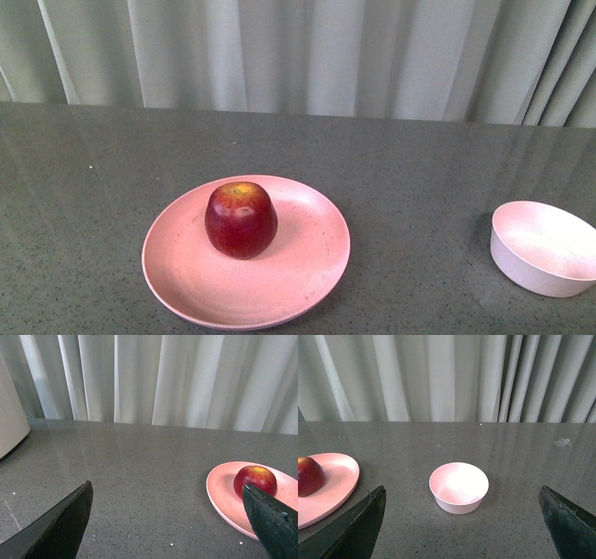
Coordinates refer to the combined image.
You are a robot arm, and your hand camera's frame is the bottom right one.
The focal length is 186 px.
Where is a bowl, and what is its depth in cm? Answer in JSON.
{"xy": [458, 488], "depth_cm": 42.4}
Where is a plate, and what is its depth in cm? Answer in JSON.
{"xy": [337, 480], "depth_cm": 43.7}
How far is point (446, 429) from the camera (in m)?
0.672
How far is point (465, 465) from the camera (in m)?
0.427
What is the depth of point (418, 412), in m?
0.728
